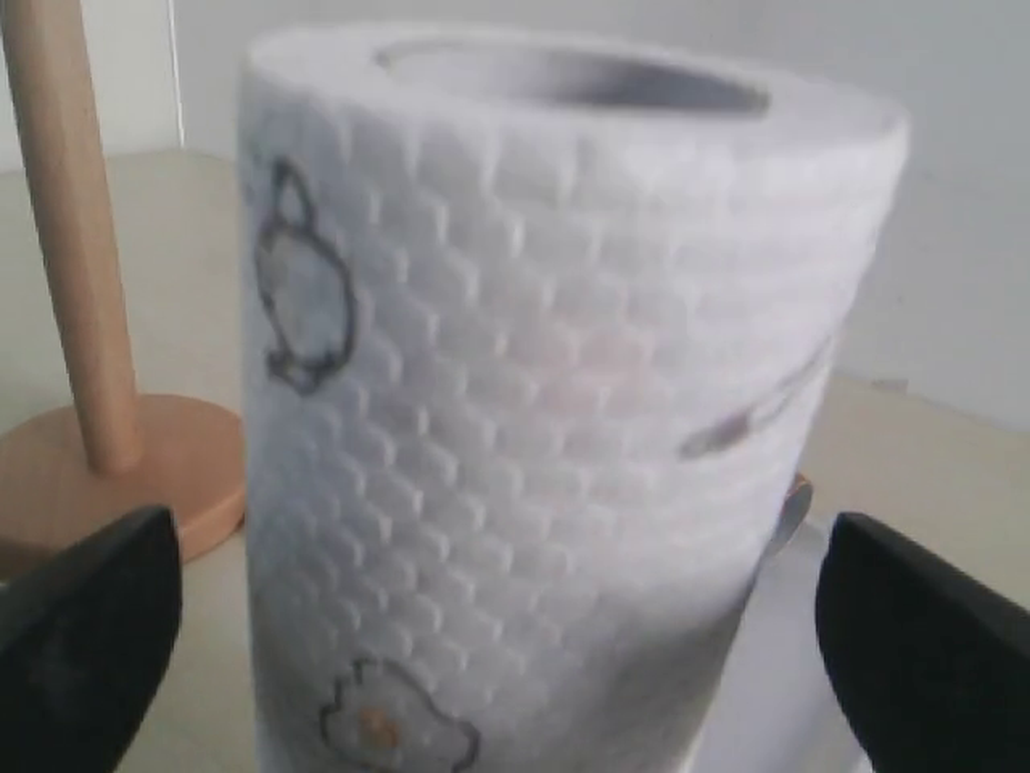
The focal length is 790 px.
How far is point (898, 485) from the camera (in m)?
0.47
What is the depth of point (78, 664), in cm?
9.3
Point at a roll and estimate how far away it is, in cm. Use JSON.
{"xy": [556, 266], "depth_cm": 7.0}
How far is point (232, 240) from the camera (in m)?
0.72
